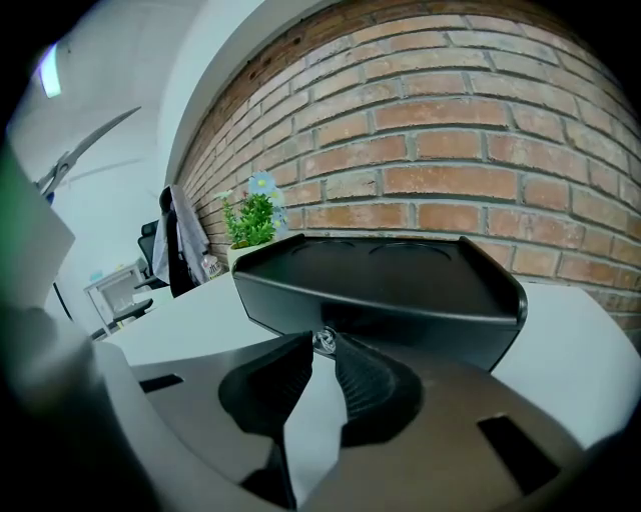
Is the surface at (218, 344) nearer the camera than the surface at (280, 157) is? Answer yes or no. yes
Is the surface at (459, 278) nearer the camera than the surface at (314, 325) is? Answer yes or no. yes
Is the surface at (200, 141) nearer the camera than the surface at (388, 167) is? Answer yes or no. no
Please compute the straight-line distance between the surface at (200, 141) and the surface at (280, 157). Give it in inches. Use a full sentence. The vector from the surface at (200, 141) to the surface at (280, 157) has a length of 29.9 in.
How far away does the surface at (256, 240) sit from the point where this was shot (inches)? Use a full sentence. The camera's distance to the surface at (256, 240) comes out to 9.4 in.
What is the distance between the surface at (256, 240) and the surface at (314, 325), measured point to point (inches)? Use a full sentence. The distance from the surface at (256, 240) to the surface at (314, 325) is 6.9 in.
